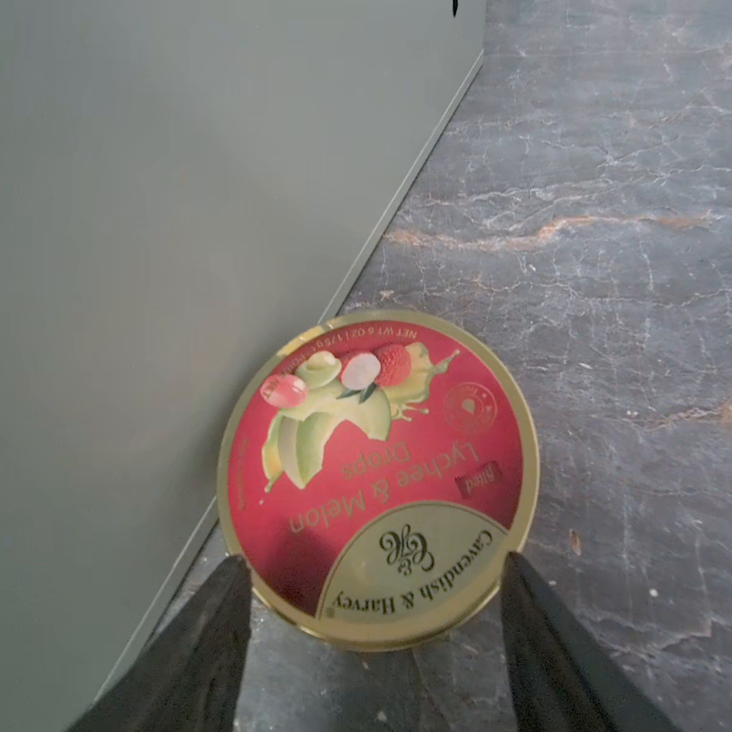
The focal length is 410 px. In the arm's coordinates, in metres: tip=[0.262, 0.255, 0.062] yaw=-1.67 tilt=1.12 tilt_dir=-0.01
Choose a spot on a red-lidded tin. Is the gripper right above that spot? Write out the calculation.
Red-lidded tin: pixel (380, 468)
Where the gripper would land: (379, 593)
Offset right in the image ≈ 0.001 m
Offset up in the image ≈ 0.031 m
Image right, in the arm's axes = (cos(yaw), sin(yaw)) = (cos(-1.67), sin(-1.67)) = (-0.099, -0.995)
Image up, in the arm's axes = (-sin(yaw), cos(yaw)) = (0.995, -0.099)
Move = offset right × image right + offset up × image up = 0.001 × (-0.099, -0.995) + 0.031 × (0.995, -0.099) = (0.031, -0.004) m
Target = tip + move = (0.262, 0.255) + (0.031, -0.004) = (0.293, 0.251) m
Distance to move = √(0.031² + (-0.004)²) = 0.031 m
Lined up (within 0.02 m)? 0.031 ≥ 0.02, so no
